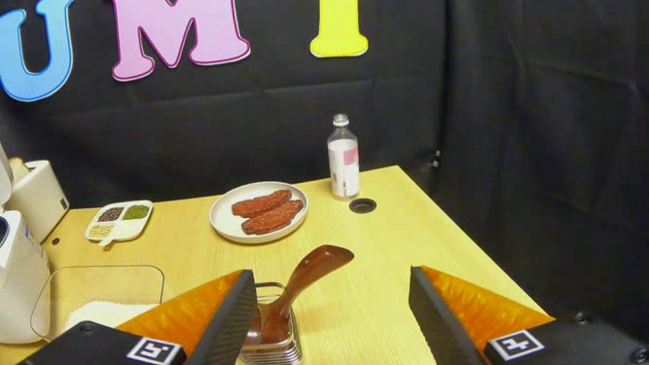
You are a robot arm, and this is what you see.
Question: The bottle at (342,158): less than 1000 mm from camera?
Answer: Yes.

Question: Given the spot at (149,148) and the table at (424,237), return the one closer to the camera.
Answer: table at (424,237)

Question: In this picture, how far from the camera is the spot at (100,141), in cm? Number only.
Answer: 67.2

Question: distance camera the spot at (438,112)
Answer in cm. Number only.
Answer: 95.6

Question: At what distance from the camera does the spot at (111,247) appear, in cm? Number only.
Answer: 53.0

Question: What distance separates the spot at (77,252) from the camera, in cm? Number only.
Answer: 50.4

